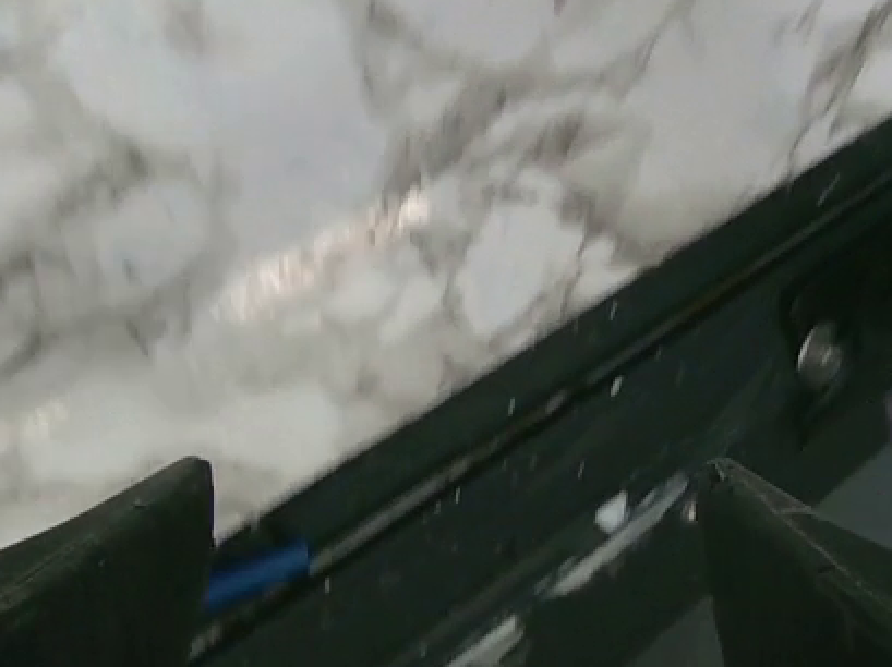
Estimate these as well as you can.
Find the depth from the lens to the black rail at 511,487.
330 millimetres or so.
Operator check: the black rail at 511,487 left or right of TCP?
It's right for the black rail at 511,487.
